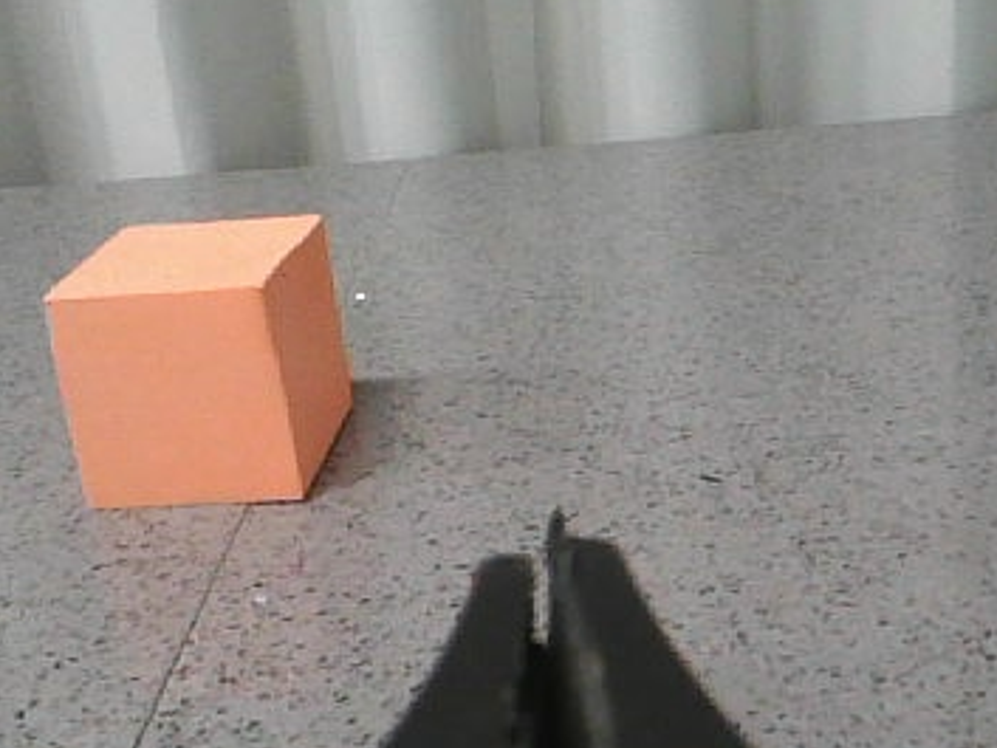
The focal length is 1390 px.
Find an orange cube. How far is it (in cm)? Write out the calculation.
Position in the image: (204, 374)
Edges: (57, 375), (344, 352)
Size in pixels = √((344 - 57)² + (375 - 352)²) = 288 px
True size ≈ 8.1 cm
Depth = focal length · true size / size in pixels = 1390 · 8.1 / 288 = 39.1 cm
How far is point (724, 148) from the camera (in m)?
0.670
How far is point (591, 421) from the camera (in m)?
0.401
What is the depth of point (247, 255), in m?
0.380
